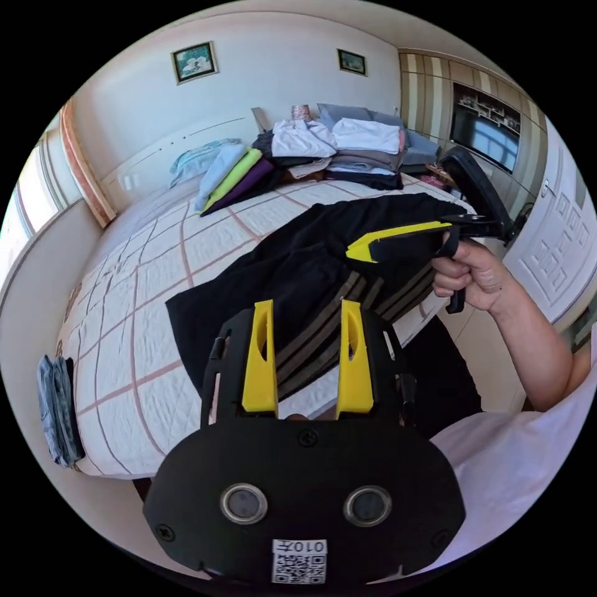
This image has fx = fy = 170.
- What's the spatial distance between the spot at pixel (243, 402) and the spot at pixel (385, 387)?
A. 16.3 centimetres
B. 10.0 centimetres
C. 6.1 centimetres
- C
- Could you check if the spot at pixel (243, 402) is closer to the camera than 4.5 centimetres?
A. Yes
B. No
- B
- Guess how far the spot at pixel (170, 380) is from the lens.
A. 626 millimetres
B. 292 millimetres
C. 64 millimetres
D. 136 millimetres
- B
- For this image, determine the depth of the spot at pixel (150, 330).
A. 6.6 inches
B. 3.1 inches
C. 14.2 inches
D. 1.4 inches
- C
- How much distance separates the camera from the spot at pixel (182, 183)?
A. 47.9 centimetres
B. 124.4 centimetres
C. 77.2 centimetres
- B
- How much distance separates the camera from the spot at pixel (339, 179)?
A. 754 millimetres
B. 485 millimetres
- A
